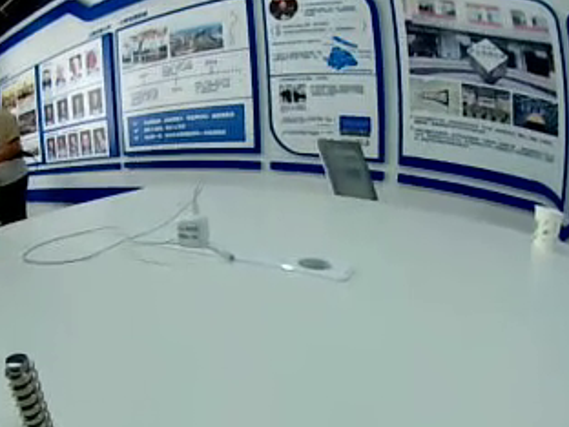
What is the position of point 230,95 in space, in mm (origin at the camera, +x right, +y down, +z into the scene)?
(-307, -767, 2388)

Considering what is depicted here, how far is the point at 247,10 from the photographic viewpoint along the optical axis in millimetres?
2203

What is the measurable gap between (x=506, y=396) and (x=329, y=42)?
2.155 metres

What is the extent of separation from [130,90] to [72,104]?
29.68 inches

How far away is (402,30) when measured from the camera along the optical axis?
1.880m

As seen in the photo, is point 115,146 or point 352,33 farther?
point 115,146

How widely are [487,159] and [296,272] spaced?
5.990 ft

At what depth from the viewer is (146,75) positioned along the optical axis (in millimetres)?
2605

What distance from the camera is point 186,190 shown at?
104.8 cm

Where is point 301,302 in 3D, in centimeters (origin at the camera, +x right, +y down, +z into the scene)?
(1.7, 8.0, 34.7)

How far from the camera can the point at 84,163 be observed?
3.079 meters

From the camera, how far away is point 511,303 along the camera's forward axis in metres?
0.380

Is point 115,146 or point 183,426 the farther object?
point 115,146

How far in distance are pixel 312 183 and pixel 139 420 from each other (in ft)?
7.072

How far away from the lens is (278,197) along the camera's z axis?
37.59 inches

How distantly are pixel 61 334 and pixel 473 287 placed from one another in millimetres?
441

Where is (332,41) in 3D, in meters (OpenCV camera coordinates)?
(0.323, -0.998, 2.054)

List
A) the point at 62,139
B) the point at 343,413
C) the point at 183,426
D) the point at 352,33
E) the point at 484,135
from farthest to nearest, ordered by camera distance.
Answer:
the point at 62,139 → the point at 352,33 → the point at 484,135 → the point at 343,413 → the point at 183,426

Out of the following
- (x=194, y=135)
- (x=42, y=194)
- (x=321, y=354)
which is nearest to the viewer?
(x=321, y=354)

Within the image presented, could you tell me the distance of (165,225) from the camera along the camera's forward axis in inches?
25.33

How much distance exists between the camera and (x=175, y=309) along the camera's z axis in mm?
316

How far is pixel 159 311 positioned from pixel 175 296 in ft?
0.112

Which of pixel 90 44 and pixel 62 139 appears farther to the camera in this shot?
pixel 62 139
